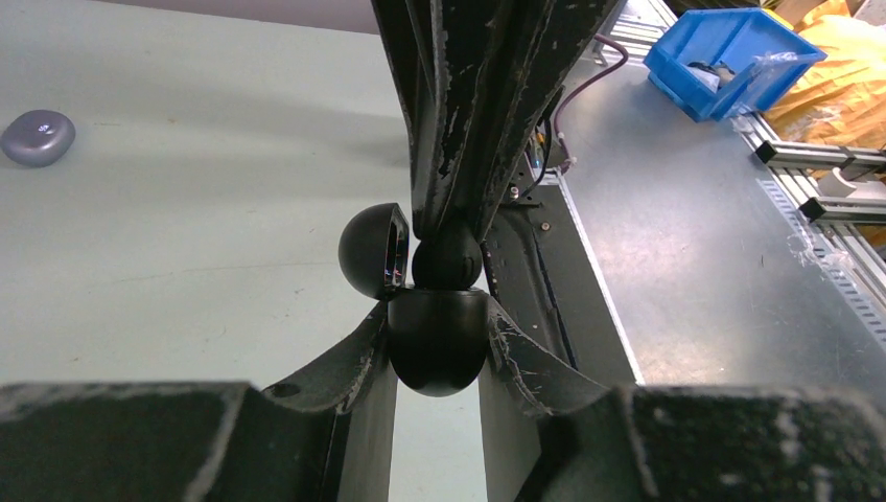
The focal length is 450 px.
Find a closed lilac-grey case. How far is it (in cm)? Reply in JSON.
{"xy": [38, 137], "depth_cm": 42.0}
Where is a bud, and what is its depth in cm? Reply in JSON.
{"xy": [447, 260], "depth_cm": 11.0}
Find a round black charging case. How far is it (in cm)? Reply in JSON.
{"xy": [437, 355], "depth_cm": 10.9}
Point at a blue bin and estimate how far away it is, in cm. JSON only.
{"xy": [731, 58], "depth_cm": 82.6}
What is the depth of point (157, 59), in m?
0.553
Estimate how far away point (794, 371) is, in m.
0.472
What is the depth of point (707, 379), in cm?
44.3
